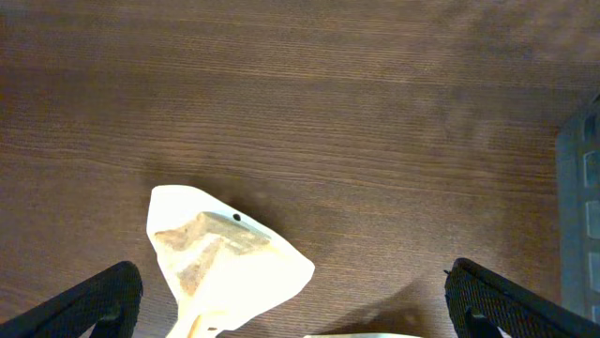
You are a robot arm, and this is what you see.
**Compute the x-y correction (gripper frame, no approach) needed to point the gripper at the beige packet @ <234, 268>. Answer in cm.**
left by 5.0, down by 9.9

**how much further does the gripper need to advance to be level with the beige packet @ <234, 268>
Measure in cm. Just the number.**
10.5

